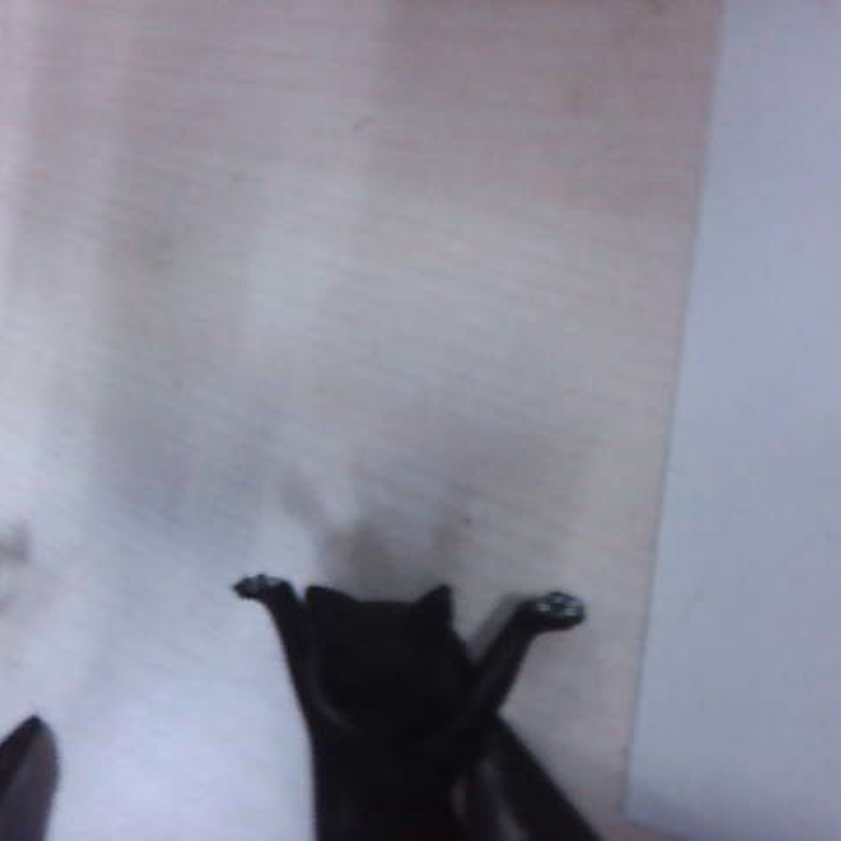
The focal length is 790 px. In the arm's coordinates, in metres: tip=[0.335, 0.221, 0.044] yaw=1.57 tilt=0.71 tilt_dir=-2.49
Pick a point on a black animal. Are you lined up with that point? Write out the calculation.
Black animal: pixel (396, 701)
Where the gripper would land, going straight down: (307, 708)
Offset right in the picture ≈ 0.017 m
Offset up in the picture ≈ 0.006 m
Picture right, in the arm's axes = (cos(yaw), sin(yaw)) = (cos(1.57), sin(1.57)) = (0.001, 1.000)
Picture up, in the arm's axes = (-sin(yaw), cos(yaw)) = (-1.000, 0.001)
Move = offset right × picture right + offset up × picture up = 0.017 × (0.001, 1.000) + 0.006 × (-1.000, 0.001) = (-0.006, 0.017) m
Goal = tip + move = (0.335, 0.221) + (-0.006, 0.017) = (0.329, 0.238) m
Length of the move = √((-0.006)² + 0.017²) = 0.018 m
Lined up (within 0.02 m)? 0.018 < 0.02, so yes
